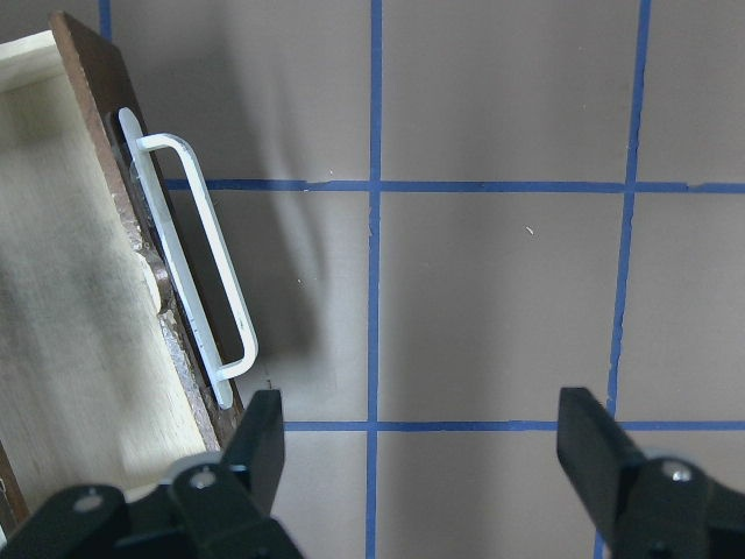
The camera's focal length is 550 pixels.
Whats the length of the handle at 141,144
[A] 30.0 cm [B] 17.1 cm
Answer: B
